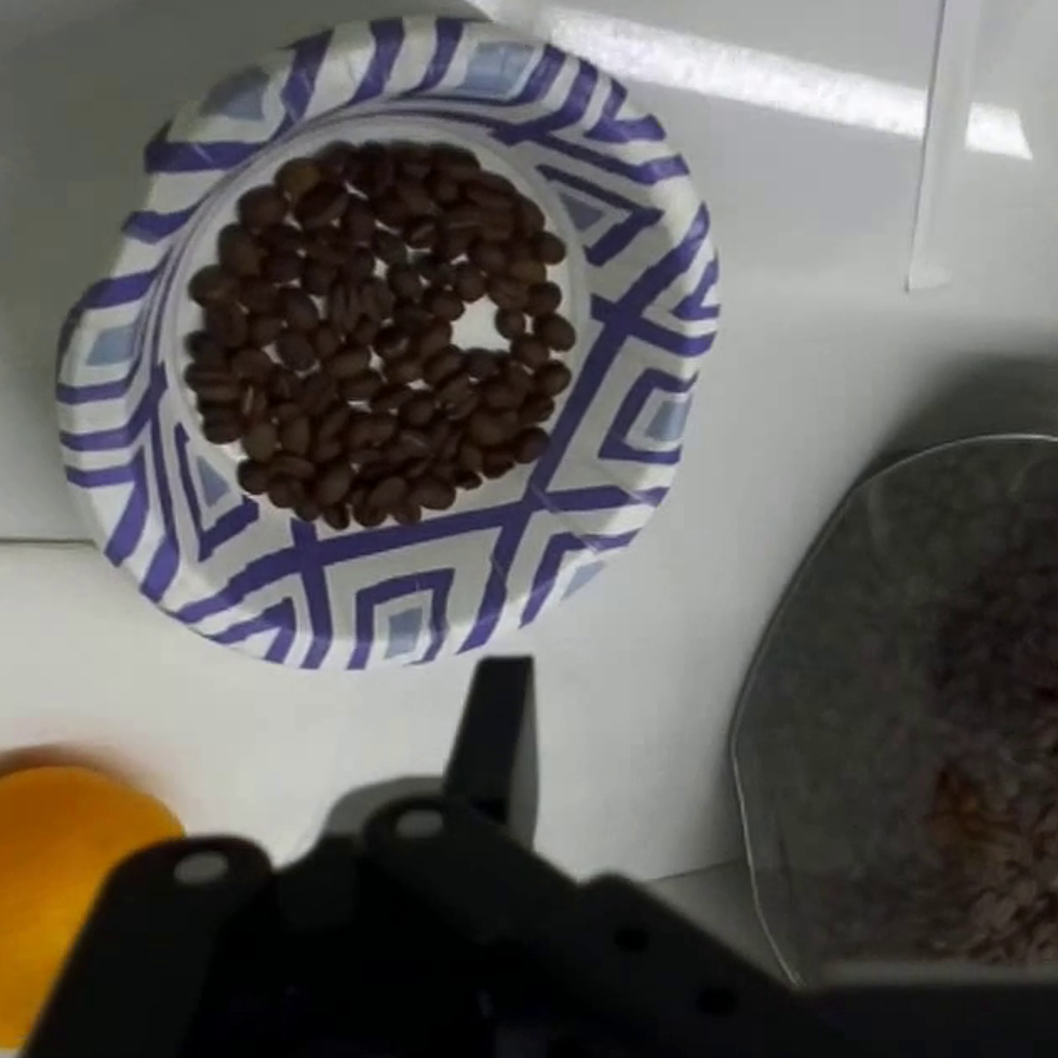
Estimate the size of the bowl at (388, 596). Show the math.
Physical span ≈ 14.6 cm
Edge pixels: (262, 658), (522, 35)
Span in the image = √((522 - 262)² + (658 - 35)²) = 675 px
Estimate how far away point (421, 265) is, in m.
0.287
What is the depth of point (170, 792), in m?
0.328
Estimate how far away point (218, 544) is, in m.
0.274
